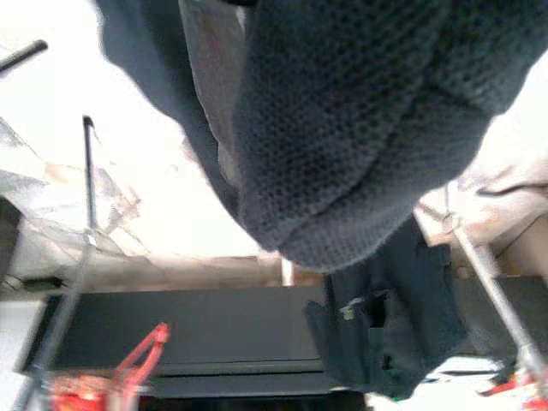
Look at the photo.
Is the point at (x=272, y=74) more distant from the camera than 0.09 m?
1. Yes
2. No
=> 2.
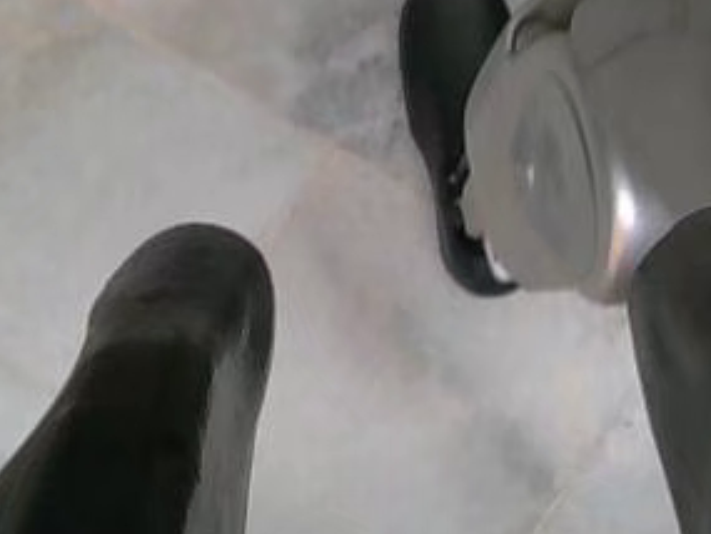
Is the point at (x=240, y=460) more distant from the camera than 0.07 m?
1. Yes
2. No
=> 1.
